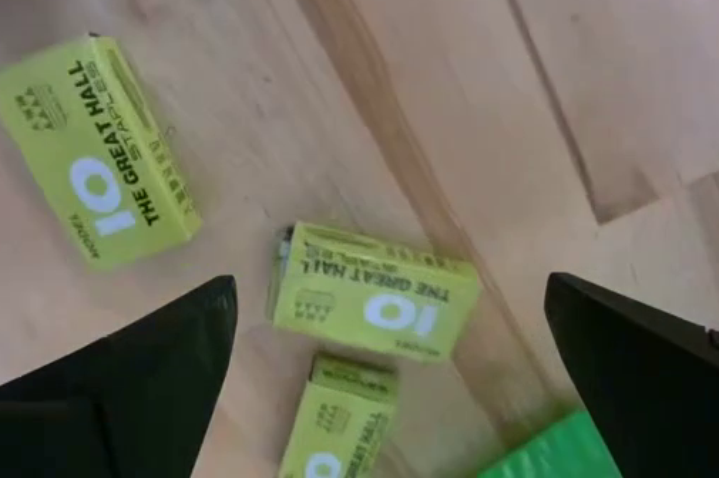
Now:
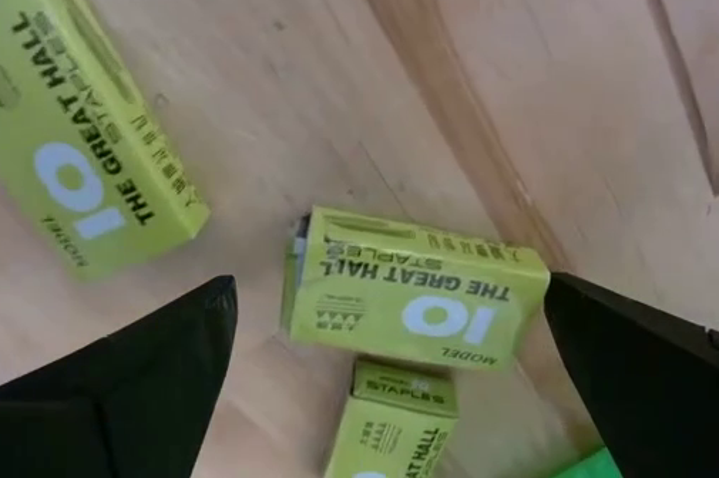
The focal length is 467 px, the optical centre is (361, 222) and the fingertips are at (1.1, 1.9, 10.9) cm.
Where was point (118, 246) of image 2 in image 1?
[128, 242]
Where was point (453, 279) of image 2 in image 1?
[405, 281]
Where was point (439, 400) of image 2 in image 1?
[383, 389]
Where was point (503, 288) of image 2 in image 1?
[444, 290]
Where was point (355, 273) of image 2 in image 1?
[327, 272]
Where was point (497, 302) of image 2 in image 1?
[440, 302]
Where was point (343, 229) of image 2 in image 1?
[319, 237]
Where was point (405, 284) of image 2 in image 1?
[367, 283]
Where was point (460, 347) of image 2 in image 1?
[409, 340]
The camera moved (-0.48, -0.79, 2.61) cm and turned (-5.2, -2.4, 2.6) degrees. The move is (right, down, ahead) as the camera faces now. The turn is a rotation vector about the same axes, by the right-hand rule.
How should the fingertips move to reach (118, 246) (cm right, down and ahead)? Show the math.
Match in image 1: (128, 242)
Lens distortion: small
Without the rotation = (128, 242) rotated by (5.2, 2.4, -2.6) degrees = (152, 210)
Disparity in y = 210 − 246 = -36 px
Pixels from centre = 210 − 222 = -12 px
Depth = (focal length × move down − pixels from centre × move ahead) / disparity = (467 × (-0.79) − (-12) × 2.61) / (-36) = (-368.93 − (-31.32)) / (-36) = -337.61 / (-36) = 9.4 cm
Right of the camera = (x − centre x) × depth / focal length = (118 − 361) × 9.4 / 467 = -4.9 cm
Down from the camera = (y − centre y) × depth / focal length = (246 − 222) × 9.4 / 467 = 0.5 cm
From the fingertips = (right, down, depth) − fingertips = (-4.9, 0.5, 9.4) − (1.1, 1.9, 10.9) = (-6.0, -1.4, -1.5) cm
Is that point where the fingertips would close? no
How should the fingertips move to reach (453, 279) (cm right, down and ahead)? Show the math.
Match in image 1: (405, 281)
Lens distortion: small
Without the rotation = (405, 281) rotated by (5.2, 2.4, -2.6) degrees = (426, 236)
Disparity in y = 236 − 279 = -43 px
Pixels from centre = 236 − 222 = 14 px
Depth = (focal length × move down − pixels from centre × move ahead) / disparity = (467 × (-0.79) − 14 × 2.61) / (-43) = (-368.93 − 36.54) / (-43) = -405.47 / (-43) = 9.4 cm
Right of the camera = (x − centre x) × depth / focal length = (453 − 361) × 9.4 / 467 = 1.9 cm
Down from the camera = (y − centre y) × depth / focal length = (279 − 222) × 9.4 / 467 = 1.1 cm
From the fingertips = (right, down, depth) − fingertips = (1.9, 1.1, 9.4) − (1.1, 1.9, 10.9) = (0.8, -0.8, -1.5) cm
Is that point where the fingertips would close? maybe
